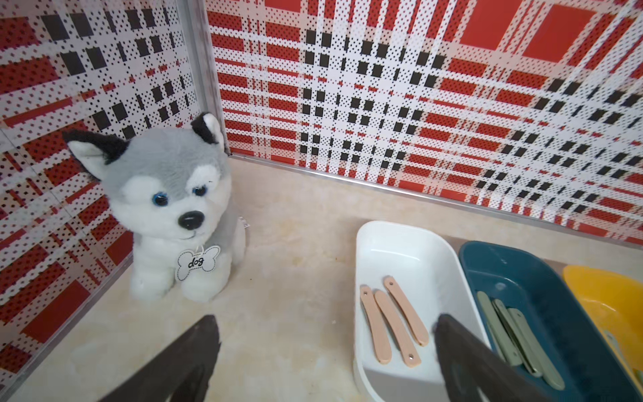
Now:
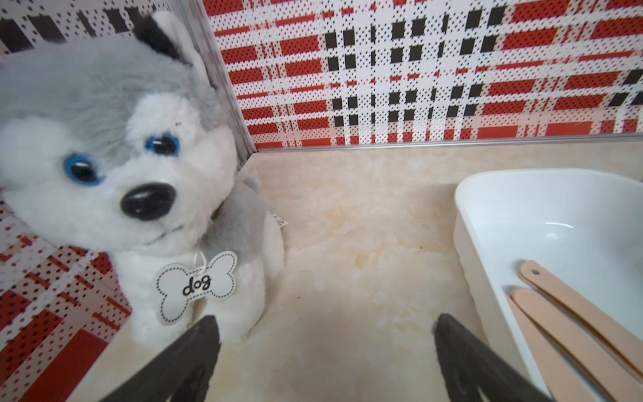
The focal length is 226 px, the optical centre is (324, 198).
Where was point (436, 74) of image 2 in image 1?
[377, 138]
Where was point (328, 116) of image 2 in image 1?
[296, 143]
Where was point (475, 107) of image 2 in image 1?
[400, 165]
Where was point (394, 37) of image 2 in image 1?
[352, 106]
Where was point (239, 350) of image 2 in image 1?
[206, 306]
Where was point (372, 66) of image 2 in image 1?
[334, 119]
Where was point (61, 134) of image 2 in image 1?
[158, 184]
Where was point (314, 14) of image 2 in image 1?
[298, 73]
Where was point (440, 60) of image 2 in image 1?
[380, 130]
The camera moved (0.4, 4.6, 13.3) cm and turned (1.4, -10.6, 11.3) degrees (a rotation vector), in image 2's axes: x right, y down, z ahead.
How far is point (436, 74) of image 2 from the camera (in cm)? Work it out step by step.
Match in image 1: (377, 138)
Lens distortion: small, but non-square pixels can throw off triangulation
Depth ≈ 39.8 cm
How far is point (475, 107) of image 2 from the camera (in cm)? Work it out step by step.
Match in image 1: (400, 165)
Lens distortion: small
With the camera's turn undone = (400, 165) rotated by (-1.4, 10.6, -11.3) degrees = (441, 148)
Shift in y = 148 - 107 = 41 px
Pixels from centre = 148 - 198 = -50 px
Depth = (focal length × move down - pixels from centre × move ahead) / shift = (226 × 4.6 - (-50) × 13.3) / 41 = (1039.6 - (-665)) / 41 = 1704.6 / 41 = 41.6 cm
